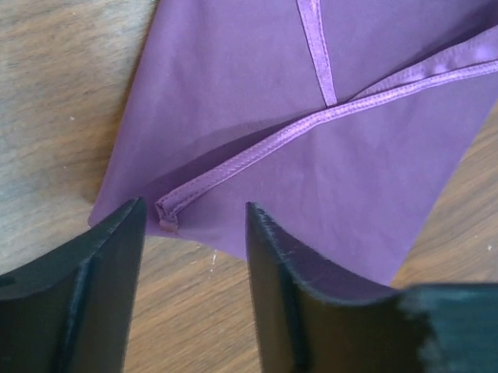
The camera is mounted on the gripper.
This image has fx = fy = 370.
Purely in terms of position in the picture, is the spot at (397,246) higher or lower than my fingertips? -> lower
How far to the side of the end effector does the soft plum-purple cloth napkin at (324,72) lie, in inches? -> 2.9 in right
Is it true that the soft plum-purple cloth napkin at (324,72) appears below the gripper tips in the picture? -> no
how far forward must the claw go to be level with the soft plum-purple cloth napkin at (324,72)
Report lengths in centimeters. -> 9.9 cm
